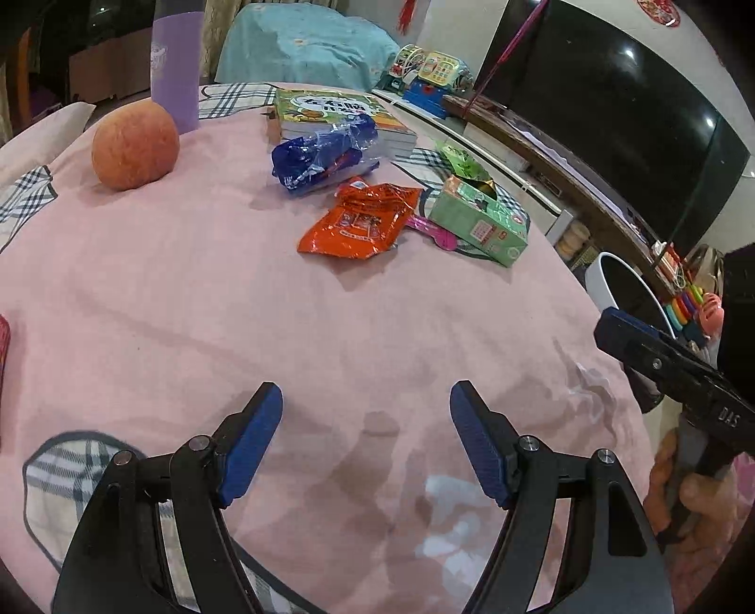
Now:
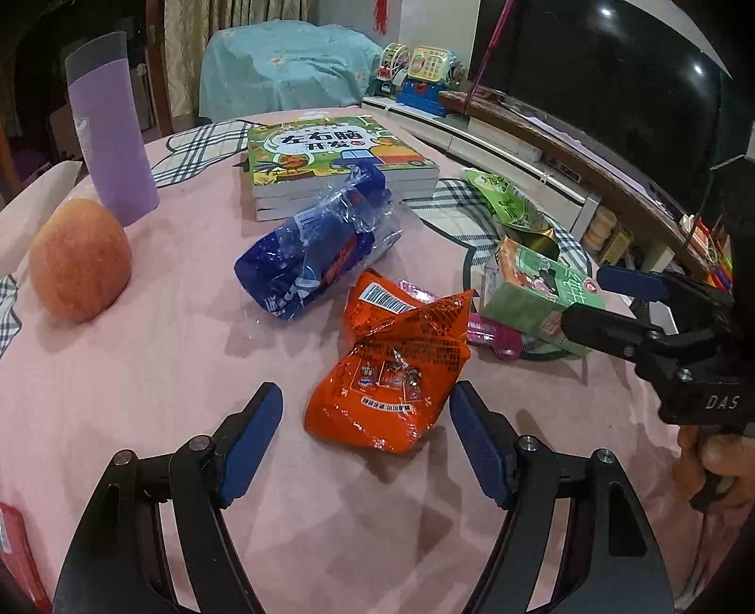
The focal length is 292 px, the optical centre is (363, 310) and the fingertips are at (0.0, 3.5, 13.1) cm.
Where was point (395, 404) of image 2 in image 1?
[362, 236]
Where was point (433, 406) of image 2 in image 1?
[386, 239]
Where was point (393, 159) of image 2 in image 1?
[384, 125]
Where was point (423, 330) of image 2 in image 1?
[387, 195]
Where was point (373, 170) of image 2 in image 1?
[368, 119]
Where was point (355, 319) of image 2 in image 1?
[343, 192]
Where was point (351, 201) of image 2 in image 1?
[352, 132]
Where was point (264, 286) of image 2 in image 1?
[286, 168]
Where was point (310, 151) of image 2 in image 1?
[325, 110]
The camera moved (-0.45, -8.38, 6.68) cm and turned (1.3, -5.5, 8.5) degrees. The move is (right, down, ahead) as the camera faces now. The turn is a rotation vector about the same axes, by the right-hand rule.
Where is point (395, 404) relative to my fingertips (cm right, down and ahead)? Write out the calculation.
In image 1: (362, 236)
Lens distortion: small
With the camera's turn undone = (362, 236) rotated by (-1.3, 5.5, -8.5) degrees = (379, 242)
Disparity in y = 242 − 404 = -162 px
Pixels from centre = 242 − 310 = -68 px
Depth = (focal length × move down − pixels from centre × move ahead) / disparity = (292 × (-8.38) − (-68) × 6.68) / (-162) = (-2446.96 − (-454.24)) / (-162) = -1992.72 / (-162) = 12.3 cm
Right of the camera = (x − centre x) × depth / focal length = (395 − 363) × 12.3 / 292 = 1.3 cm
Down from the camera = (y − centre y) × depth / focal length = (404 − 310) × 12.3 / 292 = 4.0 cm
Offset = (right, down, depth) − fingertips = (1.3, 4.0, 12.3) − (0.0, 3.5, 13.1) = (1.3, 0.5, -0.8) cm
Is that point where the fingertips would close? yes
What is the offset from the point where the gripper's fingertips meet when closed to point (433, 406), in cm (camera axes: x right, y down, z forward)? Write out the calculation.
In image 1: (386, 239)
Lens distortion: small
With the camera's turn undone = (386, 239) rotated by (-1.3, 5.5, -8.5) degrees = (404, 241)
Disparity in y = 241 − 406 = -165 px
Pixels from centre = 241 − 310 = -69 px
Depth = (focal length × move down − pixels from centre × move ahead) / disparity = (292 × (-8.38) − (-69) × 6.68) / (-165) = (-2446.96 − (-460.92)) / (-165) = -1986.04 / (-165) = 12.0 cm
Right of the camera ≈ 3.1 cm
Down from the camera ≈ 4.3 cm
Offset = (right, down, depth) − fingertips = (3.1, 4.3, 12.0) − (0.0, 3.5, 13.1) = (3.1, 0.8, -1.1) cm
Is that point where the fingertips would close? maybe
